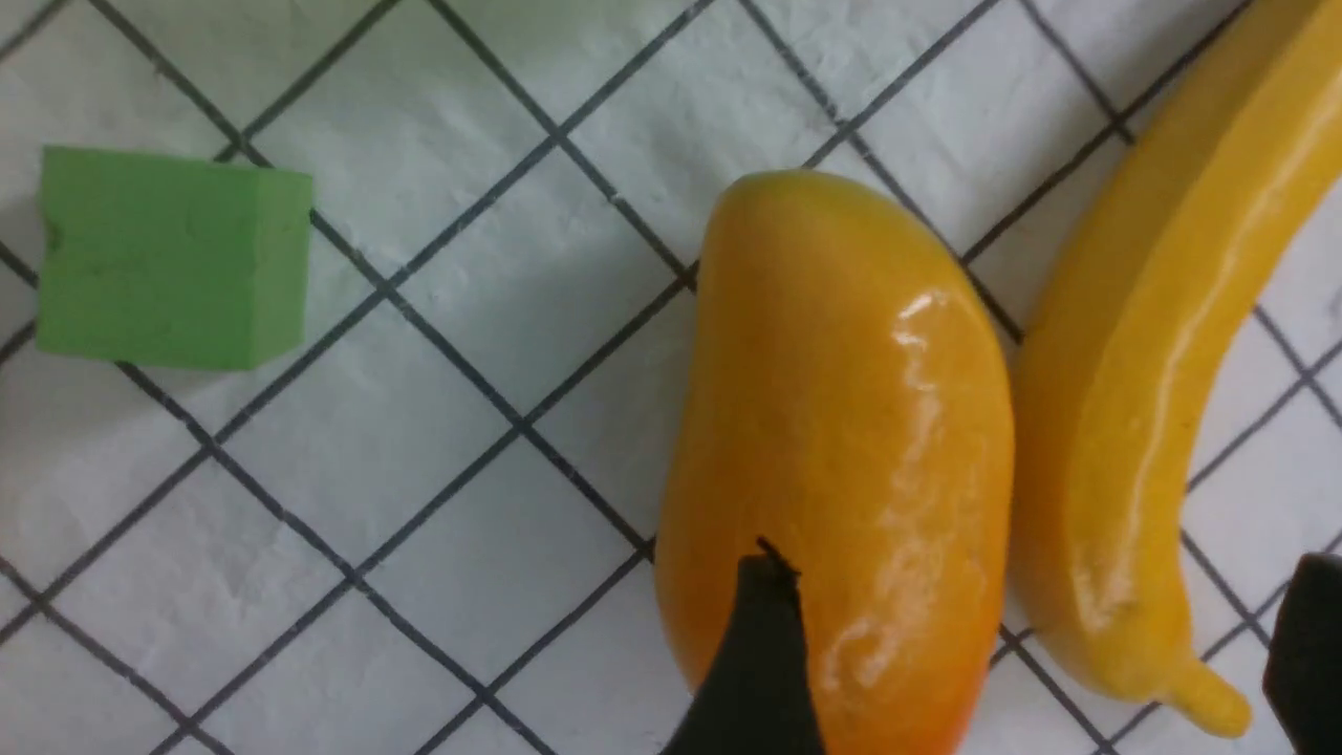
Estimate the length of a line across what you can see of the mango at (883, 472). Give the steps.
Physical span ≈ 6.1 cm
Edge pixels: (677, 440), (1011, 492)
Apparent span = √((1011 - 677)² + (492 - 440)²) = 338 px
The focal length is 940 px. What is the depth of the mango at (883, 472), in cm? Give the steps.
Distance = focal length · physical span / apparent span = 940 · 6.1 / 338 = 17.0 cm
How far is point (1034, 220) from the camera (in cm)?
21.5
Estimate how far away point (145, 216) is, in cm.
15.5
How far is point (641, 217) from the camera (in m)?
0.201
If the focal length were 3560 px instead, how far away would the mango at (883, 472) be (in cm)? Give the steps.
Distance = focal length · physical span / apparent span = 3560 · 6.1 / 338 = 64.2 cm
